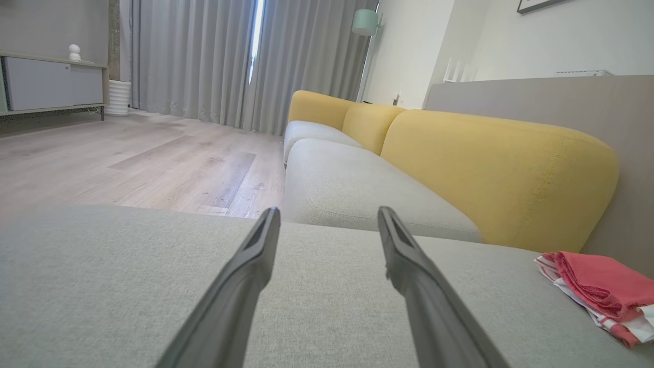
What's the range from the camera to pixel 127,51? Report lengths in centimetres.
296.2 centimetres
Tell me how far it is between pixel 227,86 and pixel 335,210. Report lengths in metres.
3.341 metres
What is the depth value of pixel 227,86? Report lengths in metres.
3.306 metres
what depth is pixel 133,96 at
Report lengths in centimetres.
316.2 centimetres
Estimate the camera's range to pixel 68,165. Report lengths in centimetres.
126.9 centimetres
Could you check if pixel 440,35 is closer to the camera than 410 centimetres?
yes
